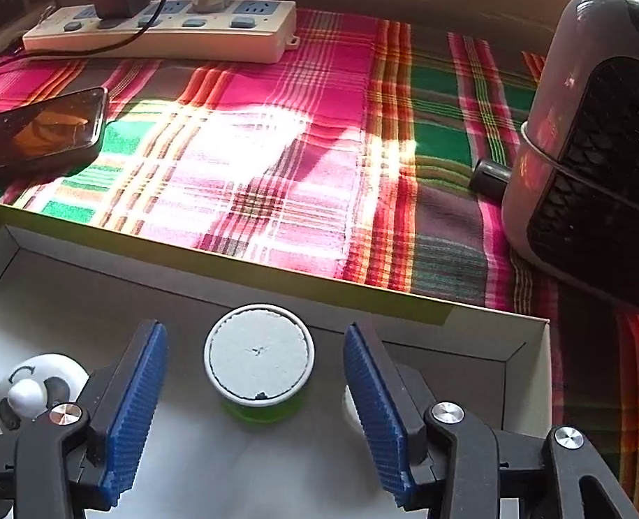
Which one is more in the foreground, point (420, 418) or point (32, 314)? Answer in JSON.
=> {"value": "point (420, 418)"}
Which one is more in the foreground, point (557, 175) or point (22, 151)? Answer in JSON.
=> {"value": "point (557, 175)"}
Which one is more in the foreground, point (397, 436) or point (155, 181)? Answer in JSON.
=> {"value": "point (397, 436)"}
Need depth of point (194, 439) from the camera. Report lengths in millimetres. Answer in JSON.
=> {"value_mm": 140}
